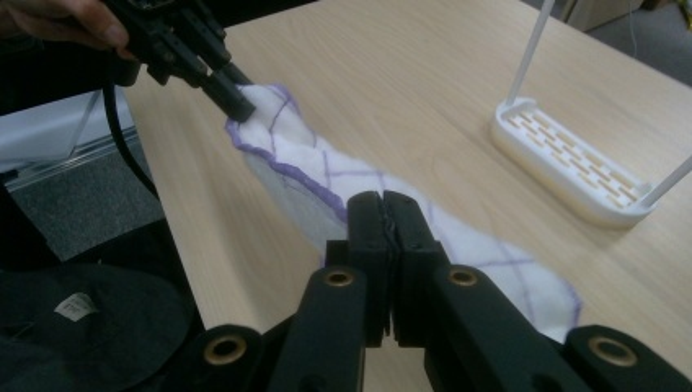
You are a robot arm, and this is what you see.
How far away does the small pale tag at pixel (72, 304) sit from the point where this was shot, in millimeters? Its depth is about 349 mm.
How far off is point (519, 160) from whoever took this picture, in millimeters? I'd estimate 352 mm.
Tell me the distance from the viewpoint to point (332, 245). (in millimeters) The depth is 92 mm.
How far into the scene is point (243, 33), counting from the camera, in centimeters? Its depth is about 50.9 cm.
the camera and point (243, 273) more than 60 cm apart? no
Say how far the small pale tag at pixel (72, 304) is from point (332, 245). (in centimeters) 38.3 cm
